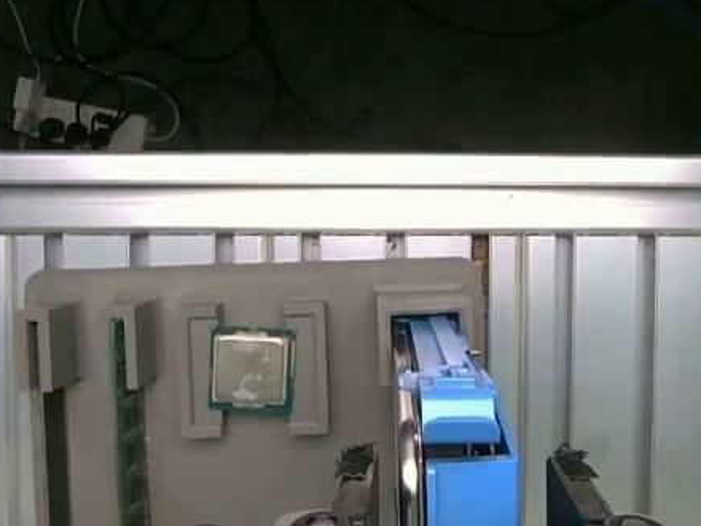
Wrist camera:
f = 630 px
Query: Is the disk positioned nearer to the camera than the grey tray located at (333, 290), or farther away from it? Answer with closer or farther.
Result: closer
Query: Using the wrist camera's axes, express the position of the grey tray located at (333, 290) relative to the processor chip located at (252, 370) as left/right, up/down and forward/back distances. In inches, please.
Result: right: 1.3, up: 1.3, forward: 0.5
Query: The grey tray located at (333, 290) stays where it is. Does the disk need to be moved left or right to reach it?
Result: left
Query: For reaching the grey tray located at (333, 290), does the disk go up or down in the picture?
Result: up
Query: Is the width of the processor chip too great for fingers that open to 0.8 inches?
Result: yes
